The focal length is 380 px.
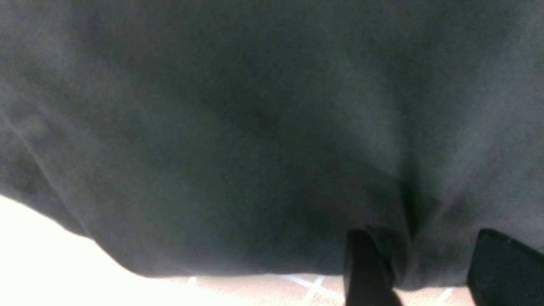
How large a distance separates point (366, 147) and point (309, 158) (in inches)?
0.74

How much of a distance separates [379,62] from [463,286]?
9.1cm

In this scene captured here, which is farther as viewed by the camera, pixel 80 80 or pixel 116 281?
pixel 116 281

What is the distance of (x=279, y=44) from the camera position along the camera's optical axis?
0.376 feet

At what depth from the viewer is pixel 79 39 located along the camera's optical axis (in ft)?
0.385

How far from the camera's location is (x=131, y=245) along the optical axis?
148 mm

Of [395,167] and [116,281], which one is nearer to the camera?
[395,167]

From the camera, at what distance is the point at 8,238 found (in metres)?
0.169

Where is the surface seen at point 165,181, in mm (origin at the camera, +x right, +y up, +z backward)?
(-37, -8, -136)

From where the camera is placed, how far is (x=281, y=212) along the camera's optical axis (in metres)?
0.136

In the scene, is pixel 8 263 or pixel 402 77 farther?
pixel 8 263

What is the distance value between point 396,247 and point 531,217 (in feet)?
0.145

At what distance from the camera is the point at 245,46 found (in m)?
0.116

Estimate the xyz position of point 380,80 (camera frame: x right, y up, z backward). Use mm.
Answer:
(33, 23, -115)

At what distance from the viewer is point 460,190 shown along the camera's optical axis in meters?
0.124

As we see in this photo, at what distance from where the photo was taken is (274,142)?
0.417ft

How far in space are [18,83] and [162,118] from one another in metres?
0.047

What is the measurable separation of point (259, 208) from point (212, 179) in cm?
2.0

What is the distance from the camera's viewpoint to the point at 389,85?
0.379ft

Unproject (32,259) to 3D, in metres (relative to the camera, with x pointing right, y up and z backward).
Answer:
(-0.107, -0.046, -0.173)

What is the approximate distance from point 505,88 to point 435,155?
27mm
